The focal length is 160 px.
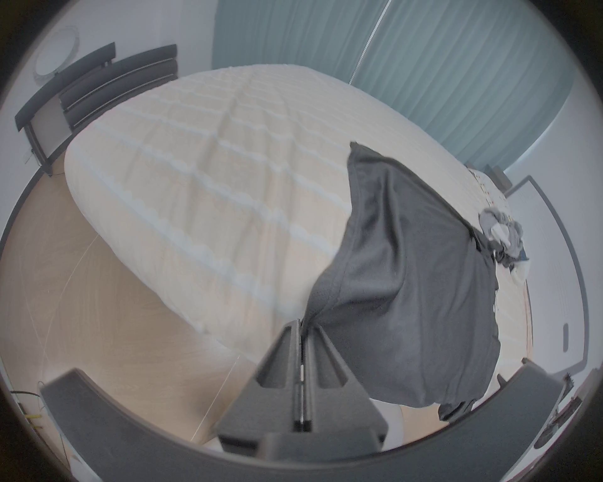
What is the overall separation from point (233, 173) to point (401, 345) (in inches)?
10.94

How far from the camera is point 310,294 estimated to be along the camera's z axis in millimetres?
140

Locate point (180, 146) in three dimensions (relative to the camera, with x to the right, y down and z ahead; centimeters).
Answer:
(-17.6, -13.9, 18.4)

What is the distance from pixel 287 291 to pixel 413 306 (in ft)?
0.507

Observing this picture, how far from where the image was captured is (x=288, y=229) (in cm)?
17.5

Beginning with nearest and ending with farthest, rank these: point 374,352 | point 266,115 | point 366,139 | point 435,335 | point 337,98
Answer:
1. point 374,352
2. point 435,335
3. point 266,115
4. point 366,139
5. point 337,98

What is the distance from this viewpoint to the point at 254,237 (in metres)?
0.161

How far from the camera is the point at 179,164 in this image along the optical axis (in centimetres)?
17.1

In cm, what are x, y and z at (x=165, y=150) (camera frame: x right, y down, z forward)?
(-19.5, -13.2, 17.4)

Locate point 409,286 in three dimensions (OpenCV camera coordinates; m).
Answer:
(0.139, 0.058, 0.181)

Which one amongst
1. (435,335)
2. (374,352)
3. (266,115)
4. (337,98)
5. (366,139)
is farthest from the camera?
(337,98)

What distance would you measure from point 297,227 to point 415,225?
0.211 meters

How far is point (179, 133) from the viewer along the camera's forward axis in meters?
0.194

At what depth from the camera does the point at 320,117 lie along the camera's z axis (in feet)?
1.113

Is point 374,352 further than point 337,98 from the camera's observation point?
No

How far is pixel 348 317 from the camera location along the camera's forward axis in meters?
0.141

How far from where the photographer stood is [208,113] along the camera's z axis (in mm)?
233

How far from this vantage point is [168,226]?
140mm

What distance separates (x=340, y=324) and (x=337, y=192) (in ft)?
0.562

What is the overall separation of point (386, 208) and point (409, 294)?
13.2cm

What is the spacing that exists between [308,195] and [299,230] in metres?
0.056

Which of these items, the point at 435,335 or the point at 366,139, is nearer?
the point at 435,335

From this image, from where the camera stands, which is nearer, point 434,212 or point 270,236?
point 270,236
